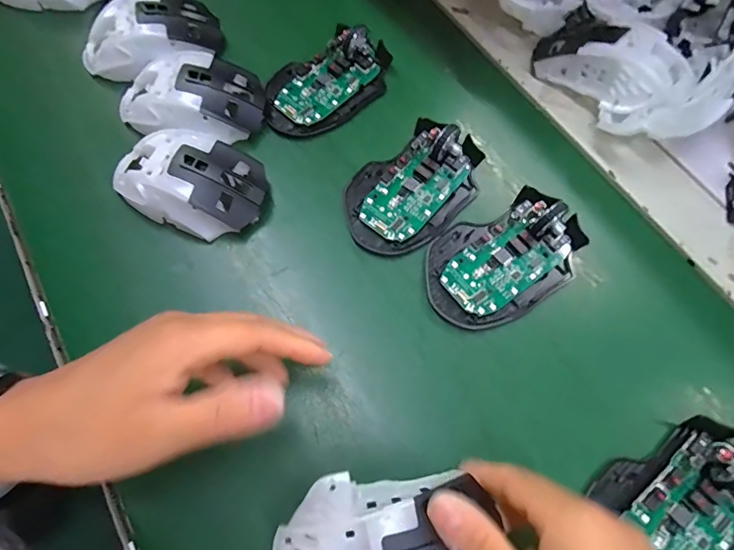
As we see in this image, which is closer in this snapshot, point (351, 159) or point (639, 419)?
point (639, 419)

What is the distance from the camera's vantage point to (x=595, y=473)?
258 mm

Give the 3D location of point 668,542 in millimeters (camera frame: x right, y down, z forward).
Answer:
(159, 142, 241)

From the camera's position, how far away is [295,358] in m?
0.21

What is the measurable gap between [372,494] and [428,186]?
0.20 meters

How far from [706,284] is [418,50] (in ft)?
0.91

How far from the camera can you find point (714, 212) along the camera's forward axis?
33.5 cm

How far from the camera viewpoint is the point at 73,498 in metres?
0.24

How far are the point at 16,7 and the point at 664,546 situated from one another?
608 mm

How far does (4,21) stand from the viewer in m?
0.36

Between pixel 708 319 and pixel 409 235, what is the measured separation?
0.674 feet

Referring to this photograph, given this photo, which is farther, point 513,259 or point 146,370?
point 513,259

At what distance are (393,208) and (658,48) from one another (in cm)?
22.2

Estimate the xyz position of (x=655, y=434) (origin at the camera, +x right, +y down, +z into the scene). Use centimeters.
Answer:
(17.3, 9.7, 27.5)

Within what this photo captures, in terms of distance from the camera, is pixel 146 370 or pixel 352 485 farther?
pixel 352 485

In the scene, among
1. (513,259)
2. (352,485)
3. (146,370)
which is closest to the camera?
(146,370)

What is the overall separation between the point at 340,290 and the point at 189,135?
0.490 feet

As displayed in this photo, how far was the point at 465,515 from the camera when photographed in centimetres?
19.5

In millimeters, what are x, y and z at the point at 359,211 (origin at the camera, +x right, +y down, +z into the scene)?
(-7, -44, 308)

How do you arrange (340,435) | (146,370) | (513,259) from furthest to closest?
1. (513,259)
2. (340,435)
3. (146,370)

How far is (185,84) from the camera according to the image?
0.31 meters

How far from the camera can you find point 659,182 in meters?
0.34

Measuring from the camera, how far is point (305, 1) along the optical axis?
49.2cm
